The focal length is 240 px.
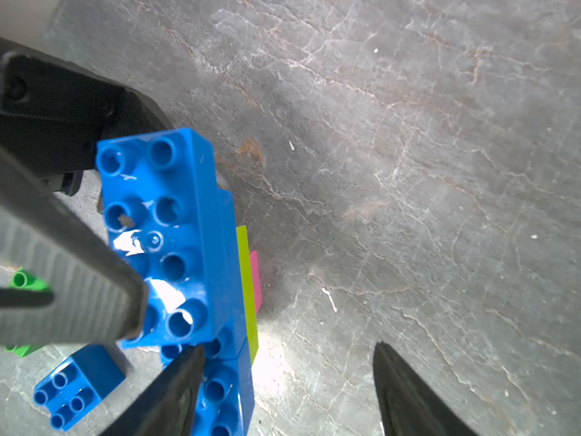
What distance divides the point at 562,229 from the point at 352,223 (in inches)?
4.72

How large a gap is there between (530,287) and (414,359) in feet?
0.254

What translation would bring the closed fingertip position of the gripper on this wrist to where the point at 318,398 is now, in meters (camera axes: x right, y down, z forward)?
(0.017, 0.055, 0.058)

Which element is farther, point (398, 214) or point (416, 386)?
point (398, 214)

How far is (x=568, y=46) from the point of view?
5.46 inches

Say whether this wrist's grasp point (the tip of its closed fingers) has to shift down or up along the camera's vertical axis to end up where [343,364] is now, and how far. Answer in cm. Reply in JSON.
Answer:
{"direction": "down", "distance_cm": 3.4}

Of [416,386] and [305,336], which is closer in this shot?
[416,386]

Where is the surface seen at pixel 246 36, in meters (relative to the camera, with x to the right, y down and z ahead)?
(-0.027, -0.104, 0.150)

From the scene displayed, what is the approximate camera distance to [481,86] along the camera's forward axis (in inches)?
5.59

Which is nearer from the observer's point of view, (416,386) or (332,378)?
(416,386)

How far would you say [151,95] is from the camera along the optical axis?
155 mm

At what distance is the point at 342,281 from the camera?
0.493 feet

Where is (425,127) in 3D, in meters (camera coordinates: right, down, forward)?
(0.080, -0.050, 0.145)

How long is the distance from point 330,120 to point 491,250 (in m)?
0.119

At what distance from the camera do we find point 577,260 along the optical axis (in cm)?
14.1

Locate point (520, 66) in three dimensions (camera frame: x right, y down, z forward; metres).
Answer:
(0.132, -0.081, 0.140)

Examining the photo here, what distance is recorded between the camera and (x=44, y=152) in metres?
0.101

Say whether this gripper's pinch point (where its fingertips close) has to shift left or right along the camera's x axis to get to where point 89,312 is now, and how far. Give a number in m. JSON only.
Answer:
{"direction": "left", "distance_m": 0.044}

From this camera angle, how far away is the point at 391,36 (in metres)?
0.145

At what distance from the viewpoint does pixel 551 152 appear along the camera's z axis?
0.461 feet

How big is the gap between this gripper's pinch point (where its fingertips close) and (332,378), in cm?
7.6

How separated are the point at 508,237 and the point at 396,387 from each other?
4.78 inches

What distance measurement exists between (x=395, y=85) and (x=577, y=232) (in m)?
0.131

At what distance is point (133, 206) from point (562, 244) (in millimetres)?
218

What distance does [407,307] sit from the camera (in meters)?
0.148
